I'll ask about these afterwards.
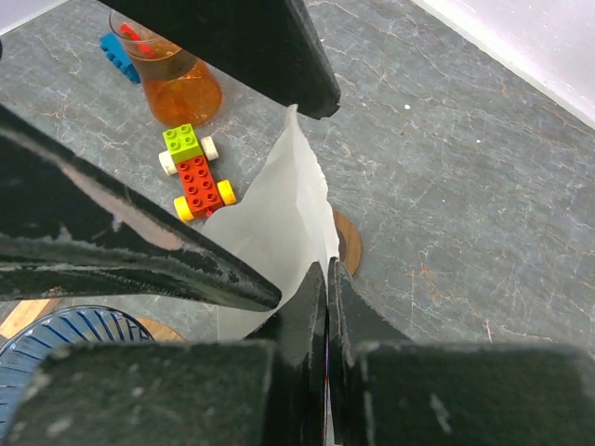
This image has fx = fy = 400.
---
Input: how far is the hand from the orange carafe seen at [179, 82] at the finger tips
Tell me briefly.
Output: 380 mm, roughly.
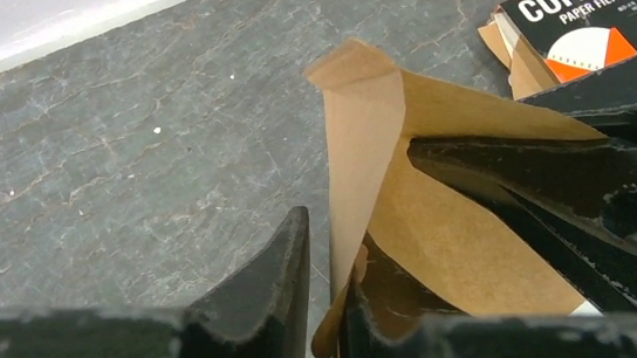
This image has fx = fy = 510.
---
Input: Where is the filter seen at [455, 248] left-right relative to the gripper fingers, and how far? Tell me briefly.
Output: Roughly 38 mm to the right.
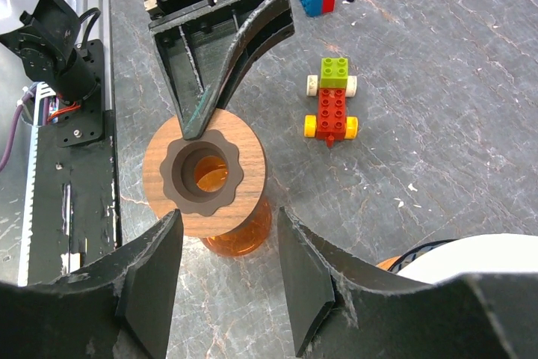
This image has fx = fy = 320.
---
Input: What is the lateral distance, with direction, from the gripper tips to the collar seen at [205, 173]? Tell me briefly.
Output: Around 21 mm to the left.
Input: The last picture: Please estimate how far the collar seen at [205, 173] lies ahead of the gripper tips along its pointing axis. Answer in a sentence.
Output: I'd say 93 mm.
